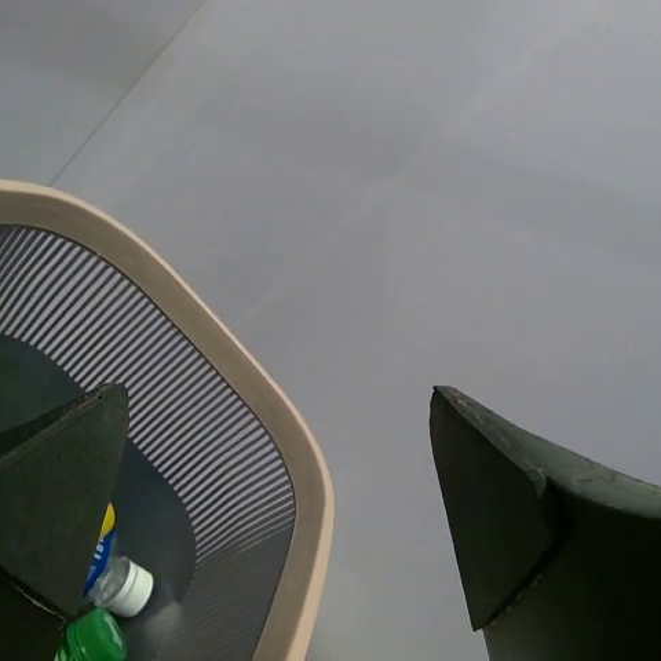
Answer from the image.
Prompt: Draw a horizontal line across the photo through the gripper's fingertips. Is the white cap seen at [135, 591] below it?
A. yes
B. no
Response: A.

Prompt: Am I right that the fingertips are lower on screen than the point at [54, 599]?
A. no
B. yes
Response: A.

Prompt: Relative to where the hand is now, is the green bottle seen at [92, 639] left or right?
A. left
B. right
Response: A.

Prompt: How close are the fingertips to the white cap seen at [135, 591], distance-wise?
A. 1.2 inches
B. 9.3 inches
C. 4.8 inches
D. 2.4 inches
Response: B.

